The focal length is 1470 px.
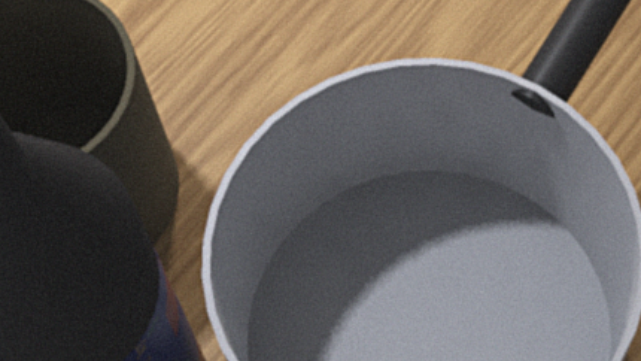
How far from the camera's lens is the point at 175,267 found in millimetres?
669

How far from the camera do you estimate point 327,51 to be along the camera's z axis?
71.3cm

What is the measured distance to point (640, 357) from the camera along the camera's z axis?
24.85 inches

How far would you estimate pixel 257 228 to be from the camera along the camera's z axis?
630mm

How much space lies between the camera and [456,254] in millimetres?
656

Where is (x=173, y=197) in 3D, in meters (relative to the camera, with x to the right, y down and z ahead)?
(-0.067, 0.008, 0.676)

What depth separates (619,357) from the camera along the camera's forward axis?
1.750ft

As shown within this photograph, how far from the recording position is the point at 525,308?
0.641 meters

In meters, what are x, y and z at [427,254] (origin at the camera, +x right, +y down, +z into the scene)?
(0.048, 0.033, 0.657)

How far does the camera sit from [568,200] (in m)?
0.634

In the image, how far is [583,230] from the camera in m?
0.638
